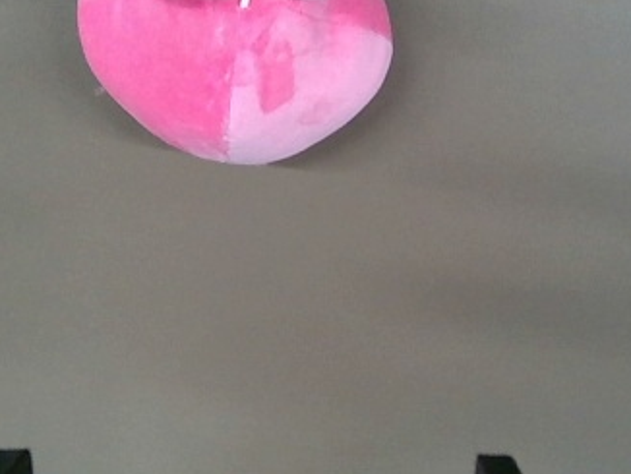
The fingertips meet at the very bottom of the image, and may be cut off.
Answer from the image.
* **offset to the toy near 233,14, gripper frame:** Left by 2.7 centimeters, up by 12.7 centimeters, forward by 22.8 centimeters.
